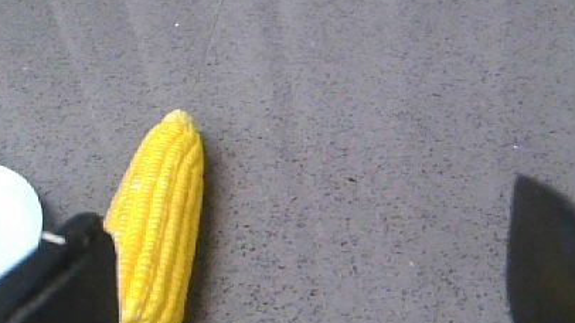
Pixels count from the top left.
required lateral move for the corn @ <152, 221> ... left
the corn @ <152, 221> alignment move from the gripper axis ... 3 inches left and 5 inches down
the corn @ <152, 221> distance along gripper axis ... 8 inches
